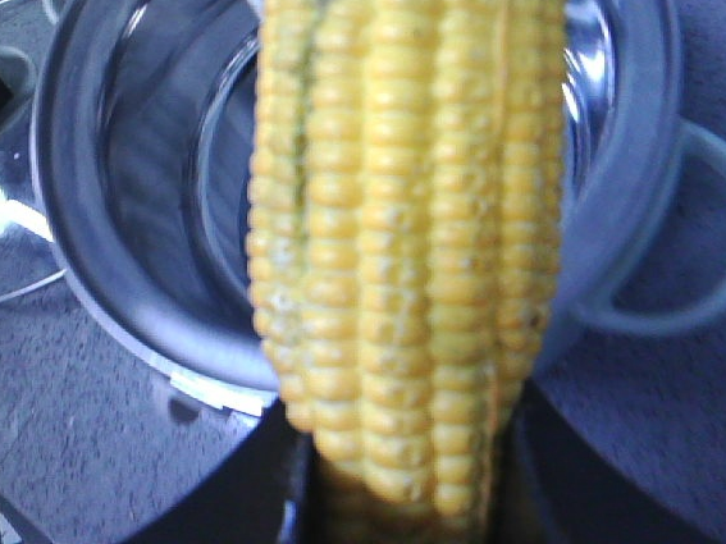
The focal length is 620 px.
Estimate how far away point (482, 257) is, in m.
0.080
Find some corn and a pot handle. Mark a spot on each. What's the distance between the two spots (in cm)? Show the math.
Corn: pixel (403, 236), depth: about 7.8 cm
Pot handle: pixel (597, 312), depth: about 19.4 cm
Difference in the image plane: about 6.8 cm
Depth difference = 19.4 - 7.8 = 11.6 cm
Distance = sqrt(difference in the image plane^2 + depth difference^2) = sqrt(6.8^2 + 11.6^2) = 13.4 cm
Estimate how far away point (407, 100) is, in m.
0.078
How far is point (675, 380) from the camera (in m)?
0.295
